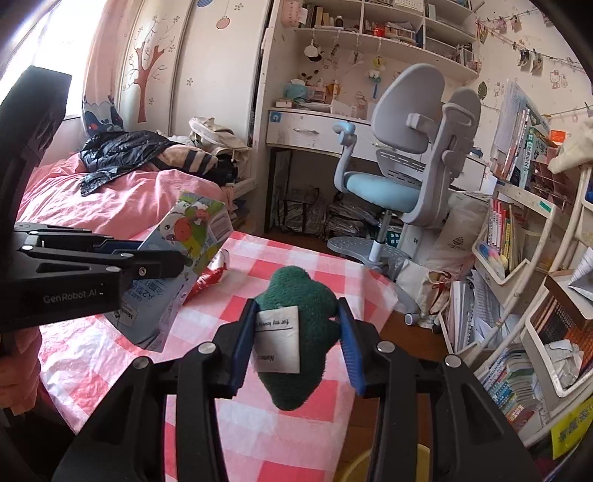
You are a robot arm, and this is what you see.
How far is the spot at pixel (323, 98) from me, looking through this camera?
a: 1263 millimetres b: 577 millimetres c: 264 millimetres d: 121 millimetres
a
What's the z-distance of the spot at pixel (164, 125) from the camera?
a: 1123 millimetres b: 618 millimetres
a
Quick one: depth of the green plush toy near (303, 333)?
a: 95 millimetres b: 141 millimetres c: 64 millimetres
a
camera distance: the white paper tag near (278, 345) less than the spot at pixel (227, 121)?
a: No b: Yes
b
Find the distance between the spot at pixel (226, 392) and the camera.
a: 62 millimetres b: 31 millimetres
a
From the camera, how far is the spot at pixel (365, 161)?
a: 2271 millimetres b: 741 millimetres c: 1297 millimetres
c
